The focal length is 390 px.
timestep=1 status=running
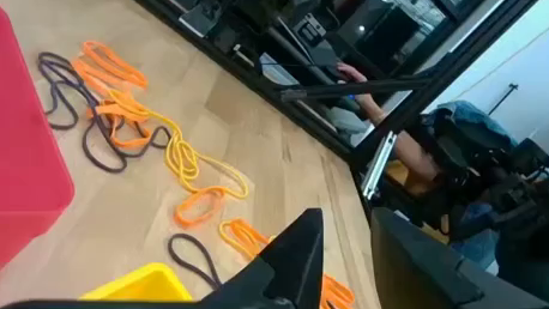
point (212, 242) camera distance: 34.4 cm.
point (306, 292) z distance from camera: 6.6 cm.
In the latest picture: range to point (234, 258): 34.9 cm.
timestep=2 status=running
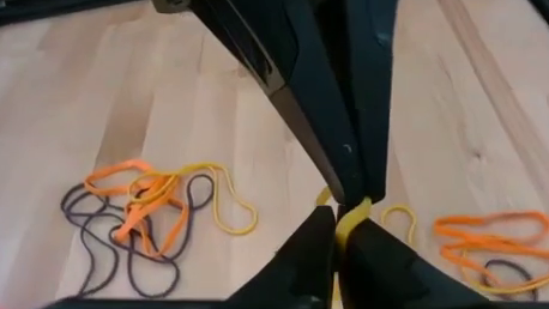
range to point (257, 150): 35.8 cm.
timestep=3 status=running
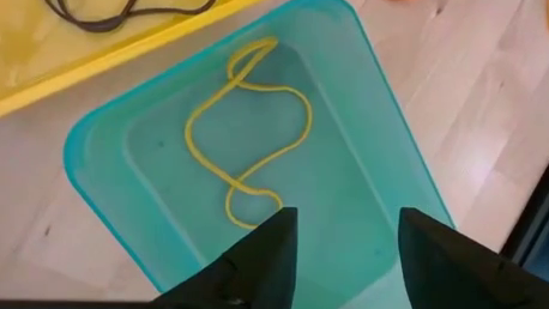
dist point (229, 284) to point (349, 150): 18.3 cm.
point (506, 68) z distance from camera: 25.5 cm.
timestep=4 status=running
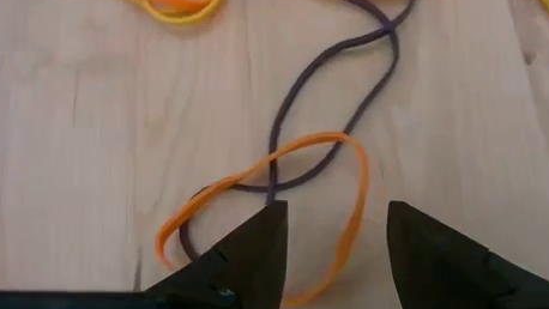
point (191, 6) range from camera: 14.9 cm.
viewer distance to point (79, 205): 13.8 cm.
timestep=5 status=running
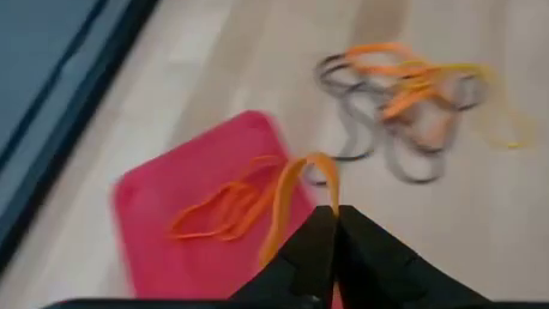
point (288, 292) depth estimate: 6.0 cm.
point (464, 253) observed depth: 25.9 cm.
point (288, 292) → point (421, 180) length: 25.6 cm.
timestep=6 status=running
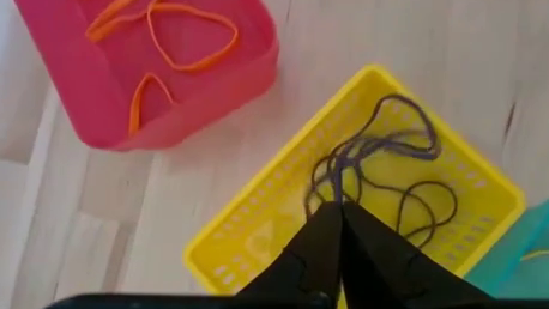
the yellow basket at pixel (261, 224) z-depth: 26.1 cm.
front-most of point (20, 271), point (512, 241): Point (512, 241).
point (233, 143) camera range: 27.6 cm.
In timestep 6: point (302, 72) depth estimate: 27.5 cm.
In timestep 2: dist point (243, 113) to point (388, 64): 30.6 cm.
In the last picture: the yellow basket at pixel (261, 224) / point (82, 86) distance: 14.7 cm.
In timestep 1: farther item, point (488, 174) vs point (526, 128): Point (526, 128).
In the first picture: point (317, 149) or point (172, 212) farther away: Point (317, 149).
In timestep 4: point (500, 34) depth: 12.8 cm.
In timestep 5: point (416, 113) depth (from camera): 31.7 cm.
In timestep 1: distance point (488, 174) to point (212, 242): 73.8 cm.
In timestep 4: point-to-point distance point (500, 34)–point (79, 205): 15.7 cm.
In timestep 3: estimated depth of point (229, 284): 6.4 cm.
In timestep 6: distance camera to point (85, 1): 30.6 cm.
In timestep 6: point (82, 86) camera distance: 25.9 cm.
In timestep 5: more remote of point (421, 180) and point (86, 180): Point (86, 180).
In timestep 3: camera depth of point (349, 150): 23.7 cm.
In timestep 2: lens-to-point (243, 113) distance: 39.2 cm.
